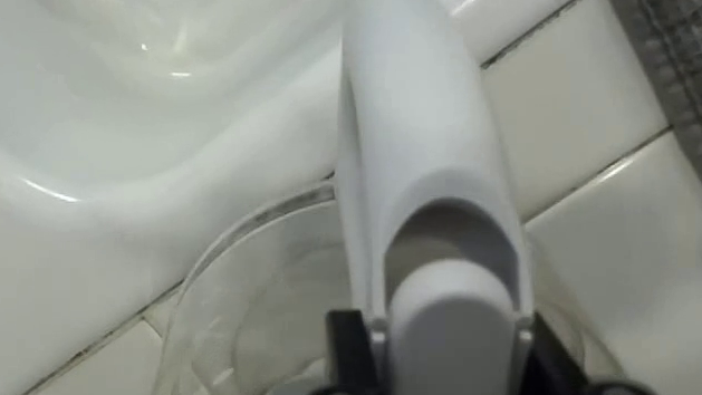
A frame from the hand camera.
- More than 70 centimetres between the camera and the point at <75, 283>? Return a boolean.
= false
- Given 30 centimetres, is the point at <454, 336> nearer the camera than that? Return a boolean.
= true
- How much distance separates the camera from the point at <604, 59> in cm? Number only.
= 29.0
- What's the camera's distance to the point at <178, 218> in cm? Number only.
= 30.4
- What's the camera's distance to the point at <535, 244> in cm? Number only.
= 30.6
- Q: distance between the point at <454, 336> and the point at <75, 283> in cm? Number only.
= 20.6
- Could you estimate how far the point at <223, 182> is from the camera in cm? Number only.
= 30.1
